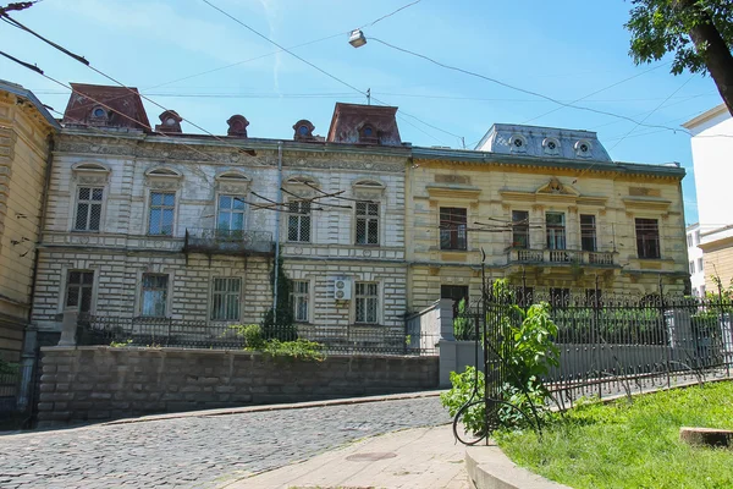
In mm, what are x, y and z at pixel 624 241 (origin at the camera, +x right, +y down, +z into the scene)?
(12432, -147, 29781)

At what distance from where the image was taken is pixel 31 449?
11.2m

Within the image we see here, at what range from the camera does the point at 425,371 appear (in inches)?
764

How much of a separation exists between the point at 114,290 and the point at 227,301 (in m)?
4.70

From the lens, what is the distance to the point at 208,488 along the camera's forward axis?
758cm

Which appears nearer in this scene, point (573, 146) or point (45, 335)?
point (45, 335)

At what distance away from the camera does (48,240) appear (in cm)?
2612

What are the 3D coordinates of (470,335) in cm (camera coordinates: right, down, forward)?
(339, 296, 2011)

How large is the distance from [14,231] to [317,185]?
40.8 ft

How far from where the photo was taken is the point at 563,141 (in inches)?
1262

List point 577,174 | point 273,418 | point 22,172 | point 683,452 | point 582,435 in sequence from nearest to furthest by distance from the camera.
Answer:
point 683,452 < point 582,435 < point 273,418 < point 22,172 < point 577,174

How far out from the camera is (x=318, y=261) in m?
27.5

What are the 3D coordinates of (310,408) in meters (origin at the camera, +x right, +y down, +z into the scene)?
(-1.45, 4.29, 16.17)

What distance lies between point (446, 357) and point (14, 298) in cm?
1702

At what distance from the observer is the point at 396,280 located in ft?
91.1

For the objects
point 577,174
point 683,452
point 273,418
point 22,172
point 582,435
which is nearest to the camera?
point 683,452

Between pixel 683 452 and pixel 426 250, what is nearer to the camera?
pixel 683 452

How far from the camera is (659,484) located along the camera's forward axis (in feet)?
16.1

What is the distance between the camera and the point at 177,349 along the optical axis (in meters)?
18.1

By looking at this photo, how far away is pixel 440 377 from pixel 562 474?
1418cm

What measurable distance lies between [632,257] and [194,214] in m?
20.5

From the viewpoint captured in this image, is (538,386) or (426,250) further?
(426,250)

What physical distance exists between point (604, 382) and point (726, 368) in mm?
4227
